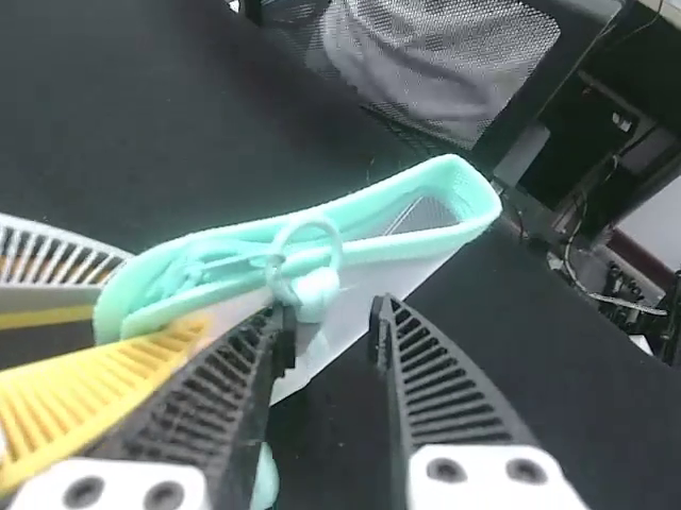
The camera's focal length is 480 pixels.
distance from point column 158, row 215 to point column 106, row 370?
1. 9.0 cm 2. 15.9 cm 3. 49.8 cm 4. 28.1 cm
4

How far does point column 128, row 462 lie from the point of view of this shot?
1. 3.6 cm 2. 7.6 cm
2

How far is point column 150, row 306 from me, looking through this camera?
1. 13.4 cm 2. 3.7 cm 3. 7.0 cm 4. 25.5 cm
1

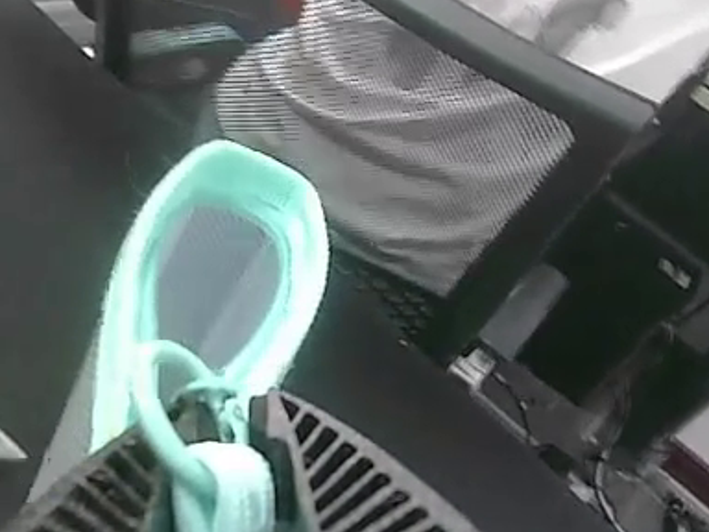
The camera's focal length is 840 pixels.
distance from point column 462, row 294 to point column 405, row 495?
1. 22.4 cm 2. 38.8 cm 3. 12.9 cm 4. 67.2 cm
4

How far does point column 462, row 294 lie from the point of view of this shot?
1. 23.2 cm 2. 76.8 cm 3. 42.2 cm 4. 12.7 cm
2

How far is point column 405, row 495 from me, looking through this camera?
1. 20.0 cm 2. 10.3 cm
2

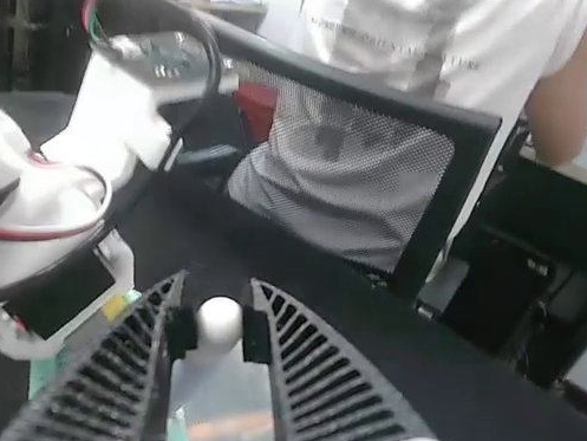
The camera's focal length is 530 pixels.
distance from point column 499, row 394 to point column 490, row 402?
1.5 cm.

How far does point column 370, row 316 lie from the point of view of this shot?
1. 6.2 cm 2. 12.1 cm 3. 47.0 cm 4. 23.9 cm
3

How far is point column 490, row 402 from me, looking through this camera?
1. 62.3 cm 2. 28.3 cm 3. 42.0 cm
3

